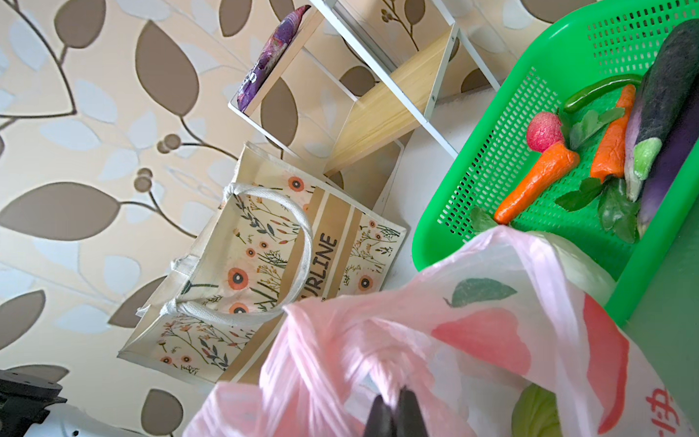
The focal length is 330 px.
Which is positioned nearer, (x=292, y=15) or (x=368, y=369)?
(x=368, y=369)

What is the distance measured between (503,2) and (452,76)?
221 mm

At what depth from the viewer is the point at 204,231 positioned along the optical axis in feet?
2.198

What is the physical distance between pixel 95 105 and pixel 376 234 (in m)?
0.532

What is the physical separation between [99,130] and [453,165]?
61.5cm

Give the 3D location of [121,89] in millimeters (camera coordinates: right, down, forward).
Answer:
(-398, -215, 651)

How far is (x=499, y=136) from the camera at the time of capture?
16.90 inches

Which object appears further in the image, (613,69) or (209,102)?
(209,102)

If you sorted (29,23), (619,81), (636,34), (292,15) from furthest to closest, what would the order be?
1. (29,23)
2. (292,15)
3. (619,81)
4. (636,34)

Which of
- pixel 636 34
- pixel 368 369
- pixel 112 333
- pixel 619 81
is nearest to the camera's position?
pixel 368 369

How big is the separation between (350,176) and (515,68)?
1.469ft

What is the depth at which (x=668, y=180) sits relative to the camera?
25.7cm

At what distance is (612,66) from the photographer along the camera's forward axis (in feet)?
1.259

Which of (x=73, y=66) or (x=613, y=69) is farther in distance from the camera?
(x=73, y=66)

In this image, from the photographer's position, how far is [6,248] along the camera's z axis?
2.011ft

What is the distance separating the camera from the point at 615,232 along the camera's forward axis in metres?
0.302

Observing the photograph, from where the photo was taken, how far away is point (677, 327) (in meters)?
0.234

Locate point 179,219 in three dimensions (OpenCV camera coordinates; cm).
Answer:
(-32.9, 0.3, 70.1)

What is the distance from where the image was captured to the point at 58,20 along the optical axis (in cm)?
61.2

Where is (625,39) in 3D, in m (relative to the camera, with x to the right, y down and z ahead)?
(0.333, -0.202, 0.354)

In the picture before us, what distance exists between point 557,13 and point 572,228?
341 mm

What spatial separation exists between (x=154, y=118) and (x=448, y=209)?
57.4 cm

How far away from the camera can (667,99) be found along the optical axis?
0.857ft
